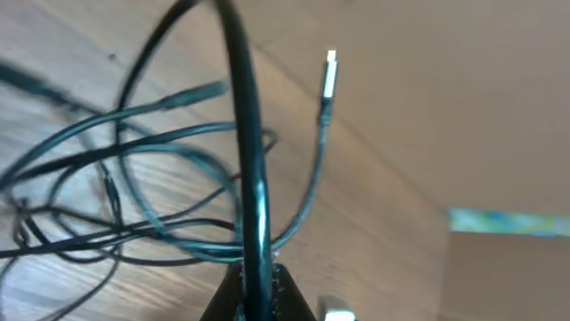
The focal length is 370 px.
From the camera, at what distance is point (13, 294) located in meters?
0.370

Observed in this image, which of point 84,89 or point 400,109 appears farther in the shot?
point 400,109

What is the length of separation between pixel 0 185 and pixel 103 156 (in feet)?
0.349

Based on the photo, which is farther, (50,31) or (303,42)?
(303,42)

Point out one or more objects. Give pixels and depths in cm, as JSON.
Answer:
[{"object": "silver USB plug", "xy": [329, 61], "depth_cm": 57.0}]

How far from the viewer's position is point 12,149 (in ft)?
1.228

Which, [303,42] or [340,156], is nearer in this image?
[303,42]

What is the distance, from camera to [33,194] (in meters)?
0.386

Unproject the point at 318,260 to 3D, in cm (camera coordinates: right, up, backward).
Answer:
(5.9, -17.9, -67.9)

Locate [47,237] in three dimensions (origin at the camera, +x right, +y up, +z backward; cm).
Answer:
(-26.0, -8.5, -39.3)

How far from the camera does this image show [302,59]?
60.9 centimetres

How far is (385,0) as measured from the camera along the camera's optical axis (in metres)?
0.465

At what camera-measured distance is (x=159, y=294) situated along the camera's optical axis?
0.477 meters

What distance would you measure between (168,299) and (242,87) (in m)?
0.461

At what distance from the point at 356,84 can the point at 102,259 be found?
1.503 feet

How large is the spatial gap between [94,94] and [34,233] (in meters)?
0.169

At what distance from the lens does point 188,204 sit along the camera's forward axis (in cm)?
51.1

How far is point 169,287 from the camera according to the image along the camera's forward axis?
19.16 inches
